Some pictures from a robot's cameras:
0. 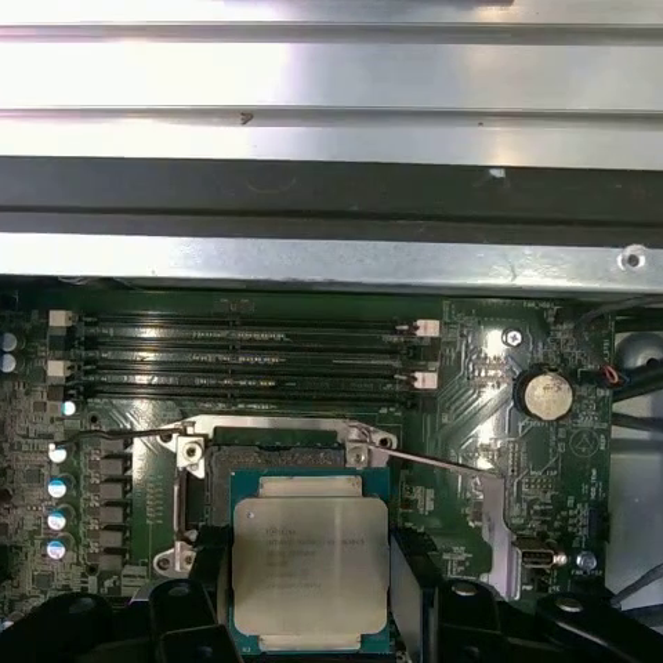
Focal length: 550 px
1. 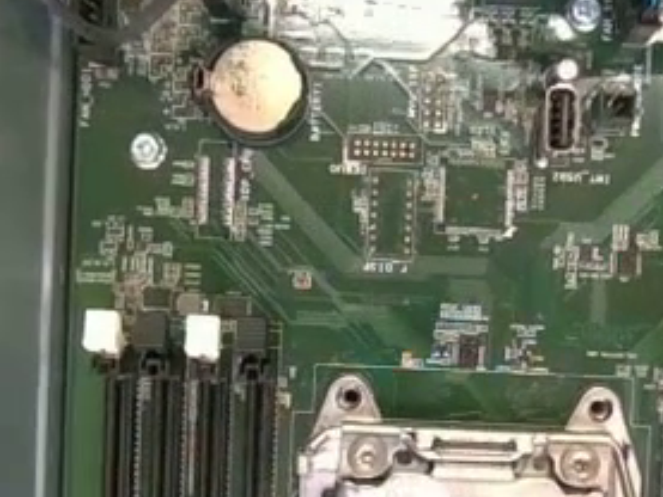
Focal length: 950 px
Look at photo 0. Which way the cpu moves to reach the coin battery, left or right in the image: right.
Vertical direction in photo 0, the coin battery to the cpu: down.
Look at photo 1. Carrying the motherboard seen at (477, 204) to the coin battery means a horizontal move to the left in the frame.
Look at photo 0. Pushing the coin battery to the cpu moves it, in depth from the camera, closer
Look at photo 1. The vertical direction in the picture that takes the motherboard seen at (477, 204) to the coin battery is up.
